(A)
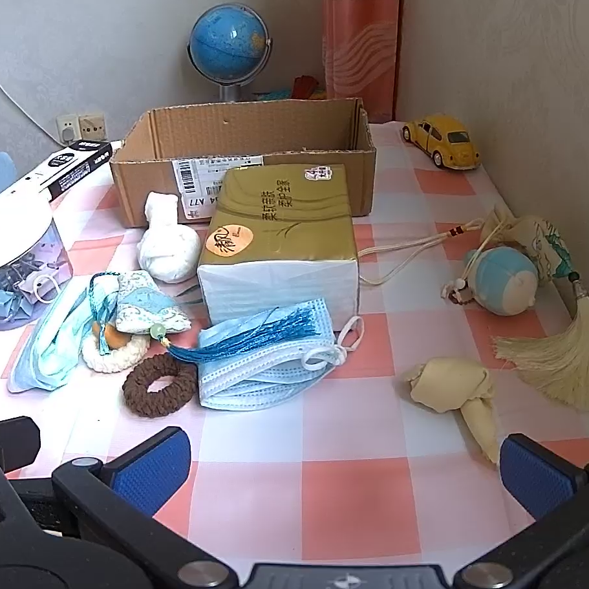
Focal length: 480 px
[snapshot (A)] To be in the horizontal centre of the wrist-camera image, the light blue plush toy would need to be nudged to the left.
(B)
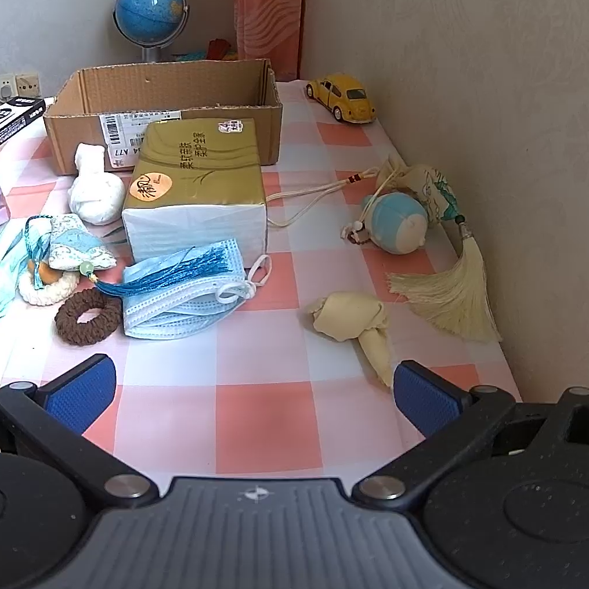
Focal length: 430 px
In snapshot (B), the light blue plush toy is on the right.
